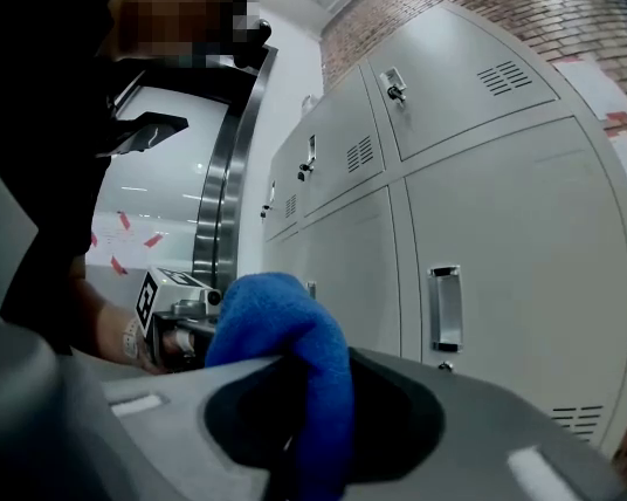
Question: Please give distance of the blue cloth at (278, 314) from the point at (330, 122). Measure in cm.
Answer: My estimate is 54.1 cm.

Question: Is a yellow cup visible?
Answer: No.

